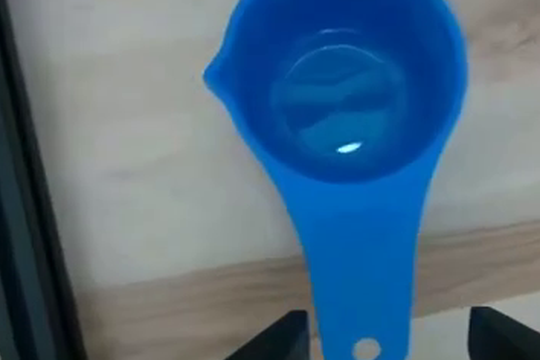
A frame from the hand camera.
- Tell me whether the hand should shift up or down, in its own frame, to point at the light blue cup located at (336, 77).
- Up.
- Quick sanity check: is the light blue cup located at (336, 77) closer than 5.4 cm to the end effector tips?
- No.
